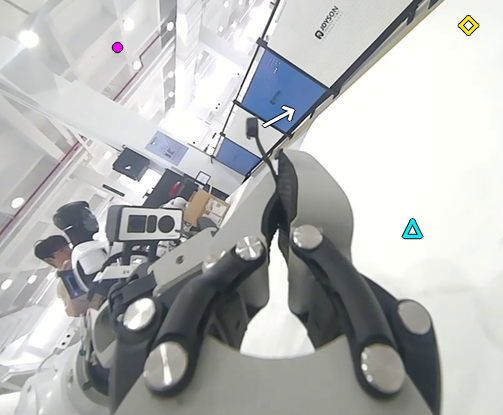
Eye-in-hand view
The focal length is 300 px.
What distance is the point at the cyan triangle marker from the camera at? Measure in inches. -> 8.7in.
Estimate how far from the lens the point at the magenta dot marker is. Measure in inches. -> 271.3in.
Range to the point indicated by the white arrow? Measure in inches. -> 145.1in.
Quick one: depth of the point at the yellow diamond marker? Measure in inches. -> 10.4in.
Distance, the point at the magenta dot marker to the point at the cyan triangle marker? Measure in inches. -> 334.4in.
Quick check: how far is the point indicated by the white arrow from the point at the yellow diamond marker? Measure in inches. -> 143.0in.
